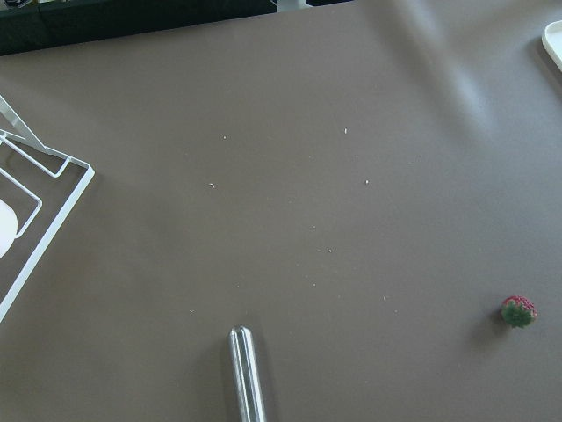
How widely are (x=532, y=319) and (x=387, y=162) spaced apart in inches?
8.80

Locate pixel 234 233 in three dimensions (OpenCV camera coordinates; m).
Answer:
(-0.051, 0.022, 0.438)

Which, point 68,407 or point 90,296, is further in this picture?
point 90,296

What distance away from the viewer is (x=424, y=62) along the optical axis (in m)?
0.55

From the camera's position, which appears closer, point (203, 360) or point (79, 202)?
point (203, 360)

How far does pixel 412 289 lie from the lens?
17.06 inches

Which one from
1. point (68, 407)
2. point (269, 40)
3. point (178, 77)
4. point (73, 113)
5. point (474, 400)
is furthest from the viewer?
point (269, 40)

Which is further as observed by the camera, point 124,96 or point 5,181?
point 124,96

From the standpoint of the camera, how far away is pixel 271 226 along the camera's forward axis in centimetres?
44.5

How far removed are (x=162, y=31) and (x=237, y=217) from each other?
27.8 centimetres

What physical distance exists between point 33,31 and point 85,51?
0.06 meters

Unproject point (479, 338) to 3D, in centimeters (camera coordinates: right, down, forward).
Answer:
(20.5, 12.9, 42.1)

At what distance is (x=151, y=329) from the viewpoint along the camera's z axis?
0.39 metres

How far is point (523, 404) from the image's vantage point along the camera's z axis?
40.0 centimetres

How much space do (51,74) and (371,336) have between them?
1.562 feet

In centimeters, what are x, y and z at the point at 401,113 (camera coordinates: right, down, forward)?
(15.2, -12.6, 51.8)

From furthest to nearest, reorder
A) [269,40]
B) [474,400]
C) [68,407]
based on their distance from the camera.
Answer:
[269,40]
[474,400]
[68,407]

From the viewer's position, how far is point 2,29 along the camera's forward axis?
0.47m

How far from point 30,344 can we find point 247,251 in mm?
220

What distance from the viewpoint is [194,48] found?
0.53 meters

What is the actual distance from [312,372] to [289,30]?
1.413 feet

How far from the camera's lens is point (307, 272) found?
430 mm

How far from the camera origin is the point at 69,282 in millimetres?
403
